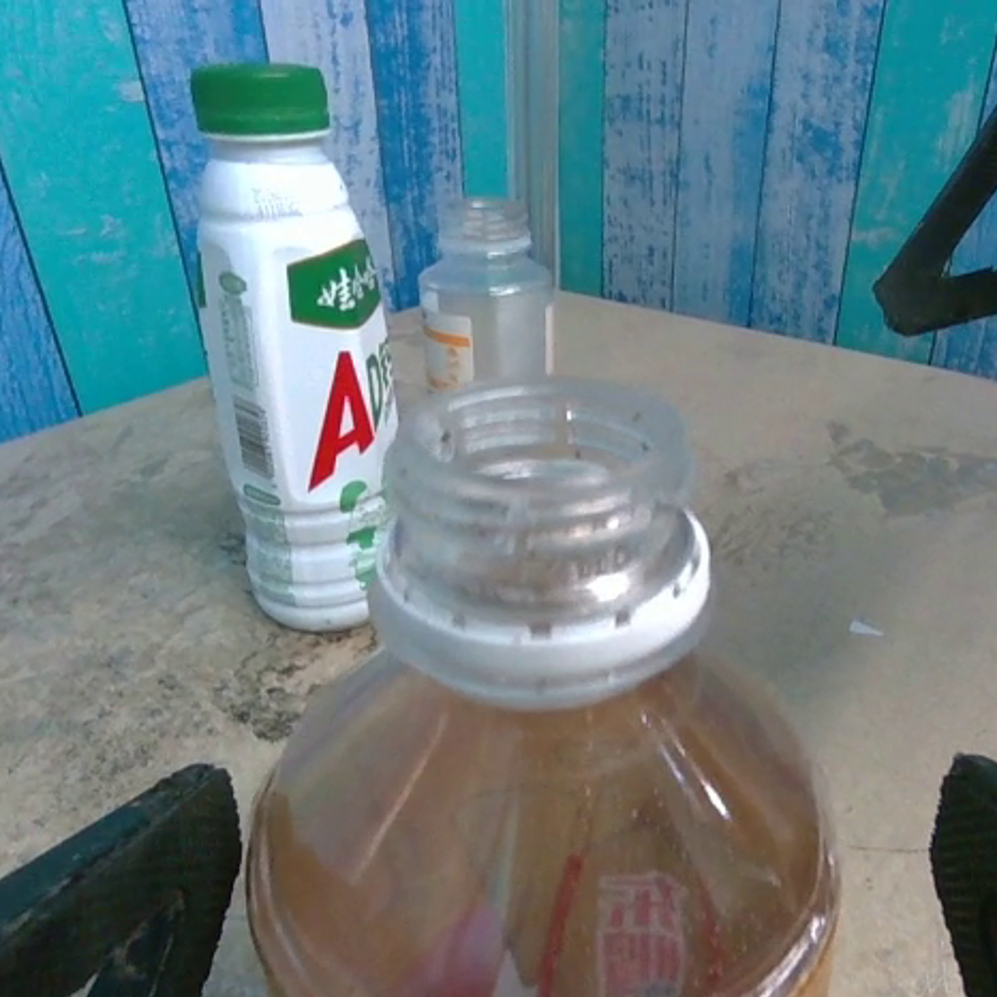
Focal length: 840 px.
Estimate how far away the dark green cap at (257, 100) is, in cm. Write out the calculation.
Actual span ≈ 3.9 cm
Edges: (193, 100), (326, 100)
Span in pixels = 326 - 193 = 133 px
Distance from the camera = focal length * actual span / span in pixels = 840 * 3.9 / 133 = 24.6 cm
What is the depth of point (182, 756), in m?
0.279
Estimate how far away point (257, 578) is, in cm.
32.9
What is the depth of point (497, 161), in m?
0.789
